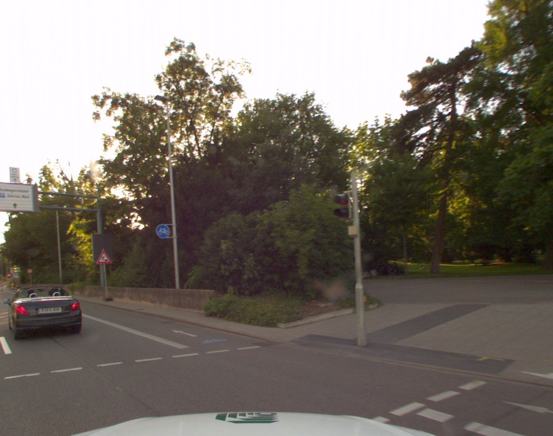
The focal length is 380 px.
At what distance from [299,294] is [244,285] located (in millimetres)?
1944

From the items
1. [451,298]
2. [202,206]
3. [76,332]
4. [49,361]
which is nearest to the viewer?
[49,361]

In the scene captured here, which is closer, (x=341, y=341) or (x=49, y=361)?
(x=49, y=361)

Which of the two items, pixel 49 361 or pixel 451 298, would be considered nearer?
pixel 49 361

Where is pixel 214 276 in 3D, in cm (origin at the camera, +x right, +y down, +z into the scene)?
(-240, 220, 1406)

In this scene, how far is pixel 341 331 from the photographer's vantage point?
906 centimetres

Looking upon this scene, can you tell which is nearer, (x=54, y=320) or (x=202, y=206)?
(x=54, y=320)

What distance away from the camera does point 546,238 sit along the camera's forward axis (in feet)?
96.2

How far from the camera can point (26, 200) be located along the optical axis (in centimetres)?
2159

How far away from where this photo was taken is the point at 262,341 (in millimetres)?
8547

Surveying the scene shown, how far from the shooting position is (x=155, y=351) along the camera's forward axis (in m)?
7.38

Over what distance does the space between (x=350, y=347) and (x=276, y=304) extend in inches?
172

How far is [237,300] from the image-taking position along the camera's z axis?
1186 centimetres

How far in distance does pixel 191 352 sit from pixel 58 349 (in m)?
3.27

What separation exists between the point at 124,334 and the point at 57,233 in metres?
33.1

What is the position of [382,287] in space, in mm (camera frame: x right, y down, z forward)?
(5899, 3905, 21519)

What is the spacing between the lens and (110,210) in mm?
24669

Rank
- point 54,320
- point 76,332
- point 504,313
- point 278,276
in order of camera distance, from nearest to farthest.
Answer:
point 54,320 → point 76,332 → point 504,313 → point 278,276

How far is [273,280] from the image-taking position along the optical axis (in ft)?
41.1

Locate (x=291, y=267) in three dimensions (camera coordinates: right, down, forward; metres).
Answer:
(0.48, 1.71, 13.03)

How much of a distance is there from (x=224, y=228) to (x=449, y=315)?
8.05 m

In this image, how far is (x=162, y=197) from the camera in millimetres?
18495

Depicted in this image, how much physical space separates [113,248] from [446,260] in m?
63.8
